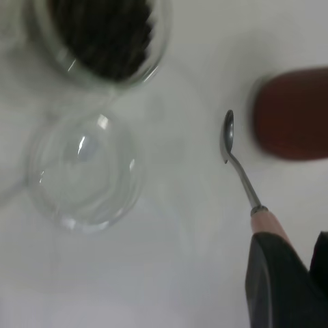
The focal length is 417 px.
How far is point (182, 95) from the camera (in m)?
0.382
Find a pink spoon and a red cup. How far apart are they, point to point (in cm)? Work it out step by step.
Pink spoon: pixel (239, 166), depth ≈ 43.3 cm
Red cup: pixel (298, 112), depth ≈ 39.5 cm
Offset in the image plane ≈ 6.7 cm
Depth offset = 43.3 − 39.5 = 3.8 cm
Distance = √(offset in the image plane² + depth offset²) = √(6.7² + 3.8²) = 7.7 cm
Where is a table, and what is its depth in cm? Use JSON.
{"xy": [185, 274], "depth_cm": 38.0}
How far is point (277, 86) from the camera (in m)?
0.425
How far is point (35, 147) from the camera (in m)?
0.290
